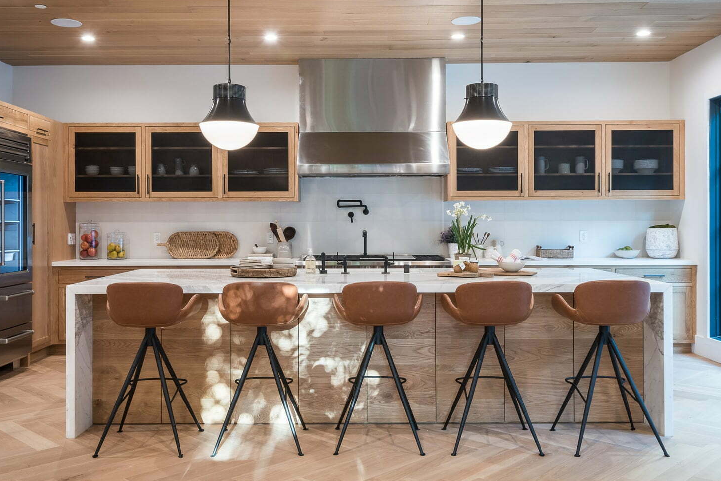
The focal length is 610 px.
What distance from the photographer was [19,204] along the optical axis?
4706 mm

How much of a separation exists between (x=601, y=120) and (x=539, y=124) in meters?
0.66

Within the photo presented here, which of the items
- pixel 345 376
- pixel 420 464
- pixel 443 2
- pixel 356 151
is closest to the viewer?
pixel 420 464

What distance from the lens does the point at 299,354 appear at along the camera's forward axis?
3332 mm

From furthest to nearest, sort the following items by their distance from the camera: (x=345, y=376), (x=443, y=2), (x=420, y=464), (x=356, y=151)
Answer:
(x=356, y=151) > (x=443, y=2) > (x=345, y=376) > (x=420, y=464)

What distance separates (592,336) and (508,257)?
627 millimetres

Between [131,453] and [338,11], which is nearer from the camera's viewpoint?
[131,453]

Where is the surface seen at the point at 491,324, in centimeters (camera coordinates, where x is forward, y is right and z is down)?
(295, 64, 41)

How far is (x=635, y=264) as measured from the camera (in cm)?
502

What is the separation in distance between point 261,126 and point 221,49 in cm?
72

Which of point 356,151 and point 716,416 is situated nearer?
point 716,416

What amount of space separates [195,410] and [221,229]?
8.56 ft

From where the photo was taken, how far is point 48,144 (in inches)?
204

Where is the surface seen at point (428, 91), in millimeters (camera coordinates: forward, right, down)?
(5261, 603, -1315)

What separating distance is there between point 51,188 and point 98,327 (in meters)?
2.33

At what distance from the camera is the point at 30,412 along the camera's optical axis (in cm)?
374

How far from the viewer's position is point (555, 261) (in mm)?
5195

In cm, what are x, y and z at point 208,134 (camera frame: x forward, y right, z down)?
(342, -85, -60)

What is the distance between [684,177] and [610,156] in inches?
26.3

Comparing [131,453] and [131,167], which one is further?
[131,167]

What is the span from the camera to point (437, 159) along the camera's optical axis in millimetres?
5181

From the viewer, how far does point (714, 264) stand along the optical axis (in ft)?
16.0

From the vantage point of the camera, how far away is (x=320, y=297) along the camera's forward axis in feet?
10.8
